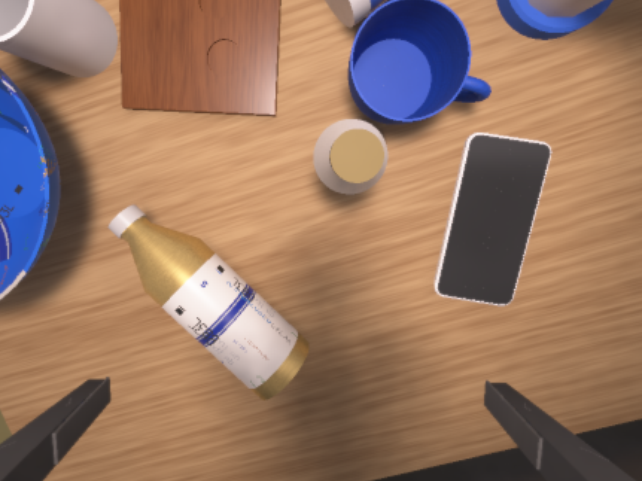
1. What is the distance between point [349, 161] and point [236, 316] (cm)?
16.8 centimeters
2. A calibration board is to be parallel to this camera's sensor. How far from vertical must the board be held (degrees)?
78 degrees
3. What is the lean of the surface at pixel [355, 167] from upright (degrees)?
90 degrees
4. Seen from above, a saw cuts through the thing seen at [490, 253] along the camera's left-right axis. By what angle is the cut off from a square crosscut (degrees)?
13 degrees
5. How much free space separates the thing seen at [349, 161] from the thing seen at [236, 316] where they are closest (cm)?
11.4 centimeters
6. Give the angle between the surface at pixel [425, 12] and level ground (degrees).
88 degrees
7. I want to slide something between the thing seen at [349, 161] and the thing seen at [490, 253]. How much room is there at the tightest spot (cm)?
8.1 centimeters
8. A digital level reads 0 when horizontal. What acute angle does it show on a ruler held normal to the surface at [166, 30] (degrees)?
90 degrees
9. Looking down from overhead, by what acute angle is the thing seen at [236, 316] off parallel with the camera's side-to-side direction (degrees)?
45 degrees
